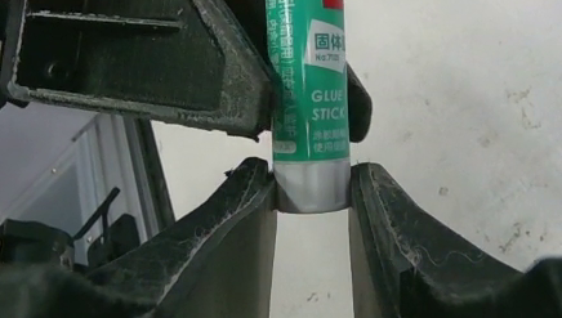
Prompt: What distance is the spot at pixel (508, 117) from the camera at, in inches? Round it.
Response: 15

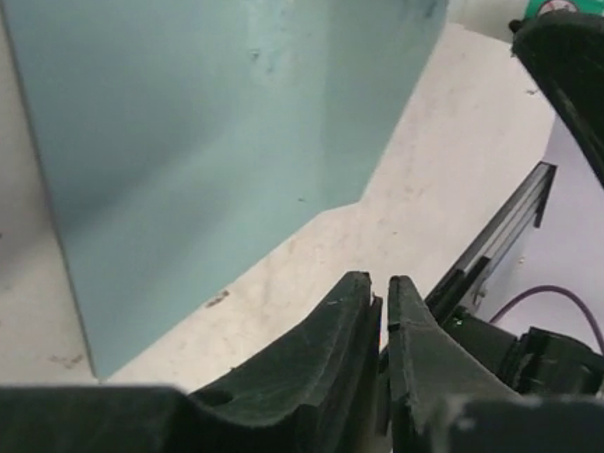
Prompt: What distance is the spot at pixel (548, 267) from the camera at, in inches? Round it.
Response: 31

